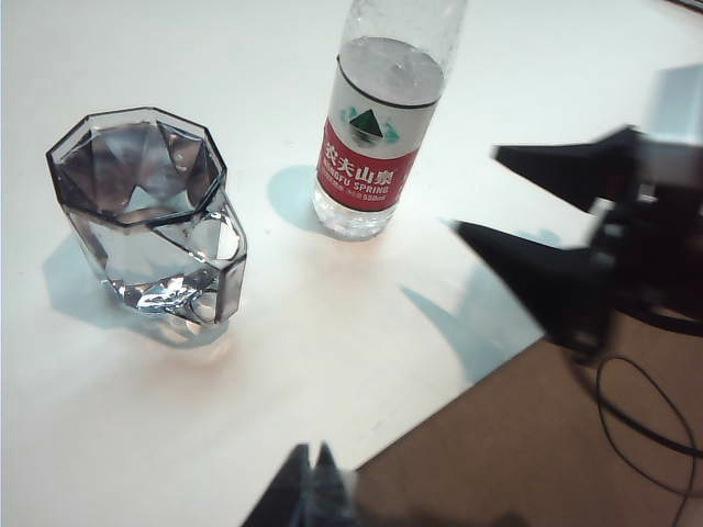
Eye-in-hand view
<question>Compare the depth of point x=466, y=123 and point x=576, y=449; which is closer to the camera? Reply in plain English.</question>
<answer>Point x=576, y=449 is closer to the camera.</answer>
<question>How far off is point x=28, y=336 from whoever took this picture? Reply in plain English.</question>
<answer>0.286 metres.</answer>
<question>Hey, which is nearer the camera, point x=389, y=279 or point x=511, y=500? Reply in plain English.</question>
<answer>Closer: point x=511, y=500</answer>
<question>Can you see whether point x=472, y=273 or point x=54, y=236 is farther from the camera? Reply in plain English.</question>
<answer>Probably point x=472, y=273.</answer>
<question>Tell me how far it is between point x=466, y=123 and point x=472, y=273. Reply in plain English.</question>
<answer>Roughly 0.181 metres in a straight line.</answer>
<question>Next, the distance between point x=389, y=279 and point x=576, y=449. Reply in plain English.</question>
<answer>Around 0.164 metres.</answer>
